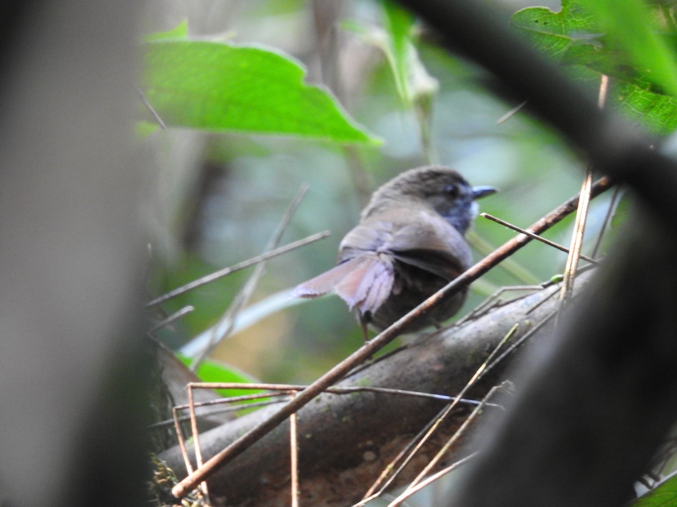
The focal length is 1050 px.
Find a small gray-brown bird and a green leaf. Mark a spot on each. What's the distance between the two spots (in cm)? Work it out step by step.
Small gray-brown bird: pixel (404, 249), depth: about 40.3 cm
Green leaf: pixel (240, 93), depth: about 37.9 cm
Gap across the image: about 8.2 cm
Depth gap = 40.3 - 37.9 = 2.4 cm
Straight-line distance = sqrt(gap across the image^2 + depth gap^2) = sqrt(8.2^2 + 2.4^2) = 8.5 cm
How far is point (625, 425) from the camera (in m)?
0.217
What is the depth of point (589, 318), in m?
0.218
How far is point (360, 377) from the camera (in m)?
0.352
